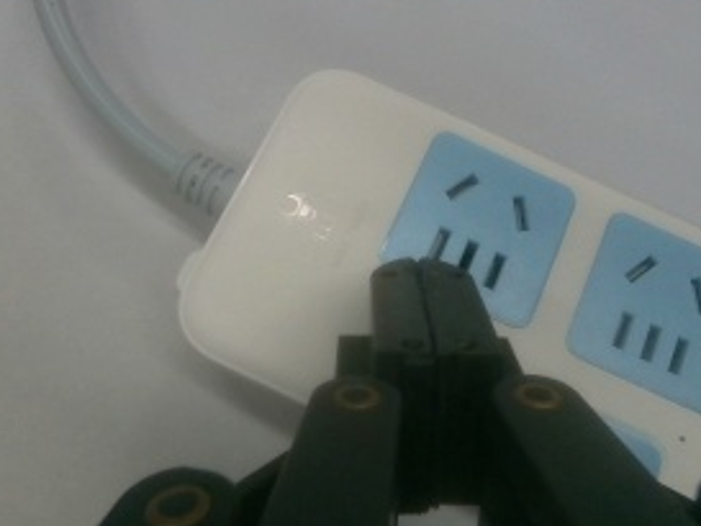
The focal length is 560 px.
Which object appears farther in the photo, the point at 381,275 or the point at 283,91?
the point at 283,91

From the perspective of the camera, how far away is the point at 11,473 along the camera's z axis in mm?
128

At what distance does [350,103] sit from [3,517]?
0.396 feet

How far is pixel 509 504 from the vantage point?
6.8cm

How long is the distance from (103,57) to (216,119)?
35 millimetres

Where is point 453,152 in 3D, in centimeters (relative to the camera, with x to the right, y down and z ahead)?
(2.2, -2.4, 12.1)

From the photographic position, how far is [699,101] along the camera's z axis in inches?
6.36

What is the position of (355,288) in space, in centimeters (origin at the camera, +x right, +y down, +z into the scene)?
(0.1, 0.5, 11.3)

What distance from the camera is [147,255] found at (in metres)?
0.141

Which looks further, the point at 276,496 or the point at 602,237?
the point at 602,237

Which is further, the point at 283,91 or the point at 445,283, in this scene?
the point at 283,91

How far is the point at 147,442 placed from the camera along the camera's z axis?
0.131 meters

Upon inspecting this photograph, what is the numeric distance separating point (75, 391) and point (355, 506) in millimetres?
103

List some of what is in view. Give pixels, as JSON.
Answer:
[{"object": "cable", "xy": [88, 80]}]

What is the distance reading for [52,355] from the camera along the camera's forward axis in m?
0.135

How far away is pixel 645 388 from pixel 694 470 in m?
0.018

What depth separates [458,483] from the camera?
7.9 centimetres

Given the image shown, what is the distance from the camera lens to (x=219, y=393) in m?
0.135
